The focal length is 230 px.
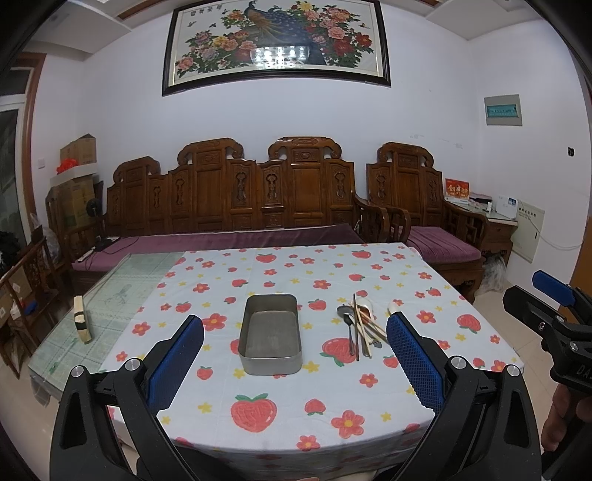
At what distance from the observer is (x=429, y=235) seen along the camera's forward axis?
1.355m

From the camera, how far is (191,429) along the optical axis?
0.868ft

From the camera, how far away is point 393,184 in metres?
1.566

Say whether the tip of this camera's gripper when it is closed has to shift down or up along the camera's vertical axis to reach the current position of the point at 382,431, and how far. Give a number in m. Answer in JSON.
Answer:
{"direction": "down", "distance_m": 0.259}

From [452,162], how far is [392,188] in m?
0.698

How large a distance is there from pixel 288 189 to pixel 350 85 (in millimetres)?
962

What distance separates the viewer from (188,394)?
1.094 ft

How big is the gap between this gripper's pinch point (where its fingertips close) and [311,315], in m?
0.457

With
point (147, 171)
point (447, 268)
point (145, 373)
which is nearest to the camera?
point (145, 373)

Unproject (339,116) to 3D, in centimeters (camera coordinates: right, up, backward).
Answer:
(32.2, 98.9, -143.8)

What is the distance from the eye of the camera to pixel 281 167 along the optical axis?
5.015 feet

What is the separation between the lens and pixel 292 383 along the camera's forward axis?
375mm

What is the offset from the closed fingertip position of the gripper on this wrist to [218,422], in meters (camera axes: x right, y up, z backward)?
(-0.131, -0.254, -0.157)

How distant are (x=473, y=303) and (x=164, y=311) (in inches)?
71.94

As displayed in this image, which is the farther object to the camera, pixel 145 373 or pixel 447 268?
pixel 447 268

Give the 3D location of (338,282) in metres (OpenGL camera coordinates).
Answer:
(0.136, -0.099, -0.710)

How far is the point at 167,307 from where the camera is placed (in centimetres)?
58.1

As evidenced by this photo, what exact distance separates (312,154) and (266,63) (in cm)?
81.4

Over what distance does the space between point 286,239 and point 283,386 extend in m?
1.037

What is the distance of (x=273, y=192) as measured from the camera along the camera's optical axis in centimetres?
155.4

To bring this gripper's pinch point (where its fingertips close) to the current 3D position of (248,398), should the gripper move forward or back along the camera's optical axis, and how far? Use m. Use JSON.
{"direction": "forward", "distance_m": 0.210}

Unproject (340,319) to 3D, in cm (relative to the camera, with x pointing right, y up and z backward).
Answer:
(11.3, -17.2, -54.7)

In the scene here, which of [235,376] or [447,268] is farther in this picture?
[447,268]

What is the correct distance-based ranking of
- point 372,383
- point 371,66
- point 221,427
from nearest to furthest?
1. point 221,427
2. point 372,383
3. point 371,66

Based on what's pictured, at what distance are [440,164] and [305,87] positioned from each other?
4.117 feet

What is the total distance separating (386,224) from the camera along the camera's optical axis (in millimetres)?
1043

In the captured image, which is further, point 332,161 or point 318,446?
point 332,161
